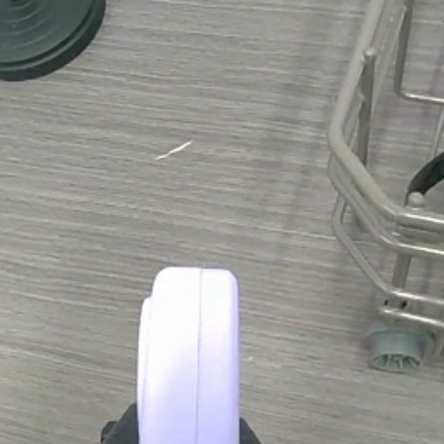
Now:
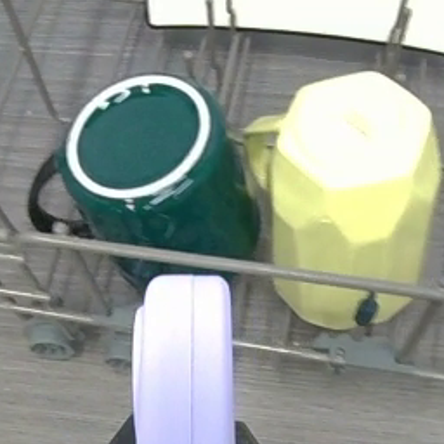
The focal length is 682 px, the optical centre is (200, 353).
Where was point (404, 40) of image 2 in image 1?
out of view
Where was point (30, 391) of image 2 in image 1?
[357, 405]
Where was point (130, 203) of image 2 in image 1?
out of view
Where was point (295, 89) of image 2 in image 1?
out of view
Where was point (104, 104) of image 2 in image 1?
out of view
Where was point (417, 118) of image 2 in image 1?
out of view
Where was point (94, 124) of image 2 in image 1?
out of view
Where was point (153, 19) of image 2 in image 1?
out of view
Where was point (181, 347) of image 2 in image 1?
moved
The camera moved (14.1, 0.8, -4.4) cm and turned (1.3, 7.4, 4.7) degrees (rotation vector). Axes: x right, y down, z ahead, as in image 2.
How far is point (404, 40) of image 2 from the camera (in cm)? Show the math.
Same point in image 1: out of view, so can't triangulate
Estimated depth ~ 41.9 cm
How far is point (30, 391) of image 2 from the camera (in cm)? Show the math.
Same point in image 1: (357, 405)
Lens distortion: small
With the camera's turn undone = (357, 405) rotated by (-1.3, -7.4, -4.7) degrees = (271, 410)
Shift in x = 271 - 30 = 241 px
Pixels from centre = 271 - 200 = 71 px
Depth = (focal length * move right - pixels from centre * move ahead) / shift = (682 * 14.1 - 71 * (-4.4)) / 241 = (9616.2 - (-312.4)) / 241 = 9928.6 / 241 = 41.2 cm
